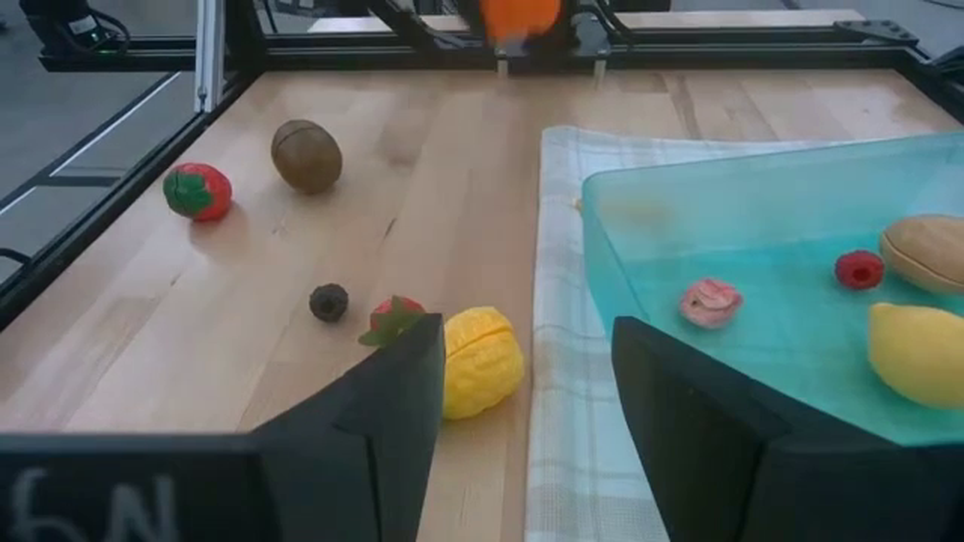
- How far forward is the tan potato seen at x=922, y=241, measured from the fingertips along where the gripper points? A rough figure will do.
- 168 millimetres.
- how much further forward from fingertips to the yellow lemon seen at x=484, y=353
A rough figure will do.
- 108 millimetres.
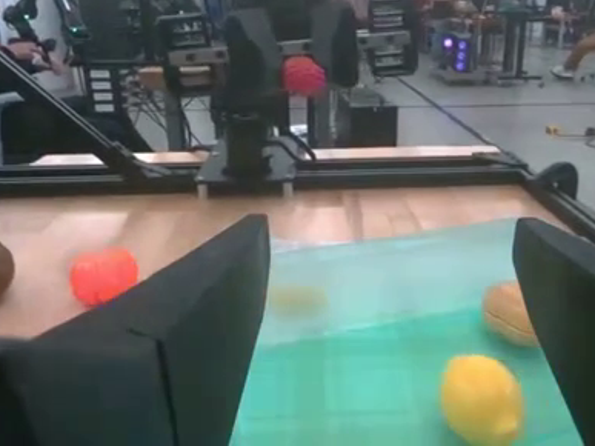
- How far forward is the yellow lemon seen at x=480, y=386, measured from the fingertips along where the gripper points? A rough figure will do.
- 113 millimetres.
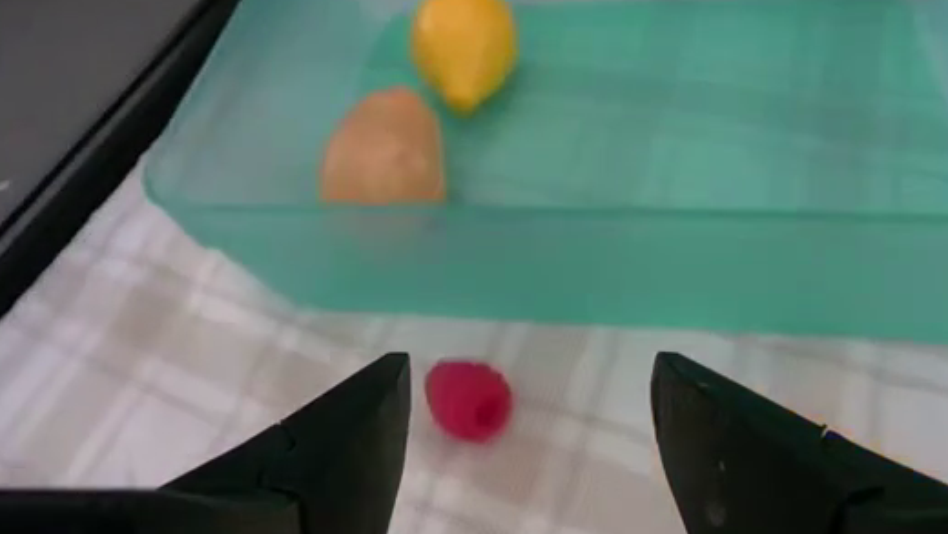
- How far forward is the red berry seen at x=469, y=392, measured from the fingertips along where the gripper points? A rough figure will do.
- 51 millimetres.
